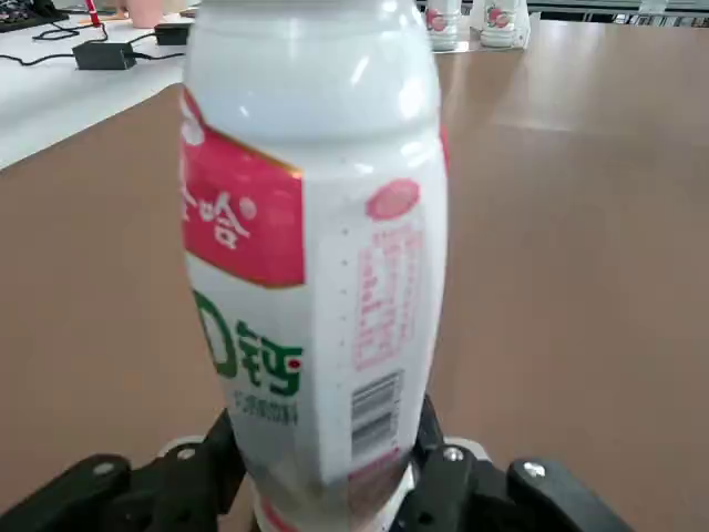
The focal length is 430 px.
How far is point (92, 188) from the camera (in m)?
0.380
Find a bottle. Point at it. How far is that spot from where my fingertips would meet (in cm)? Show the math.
Where the fingertips would meet: at (333, 411), depth ≈ 15.6 cm
Bottle: at (314, 165), depth ≈ 6.4 cm
Ahead = object depth - fingertip depth = 6.4 - 15.6 = -9.2 cm
Right of the fingertips ≈ 0.2 cm
Down from the fingertips ≈ -6.7 cm
Total distance = sqrt(ahead^2 + right^2 + down^2) = sqrt((-9.2)^2 + 0.2^2 + (-6.7)^2) = 11.4 cm
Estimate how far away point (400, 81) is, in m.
0.066
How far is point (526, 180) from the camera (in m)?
0.398
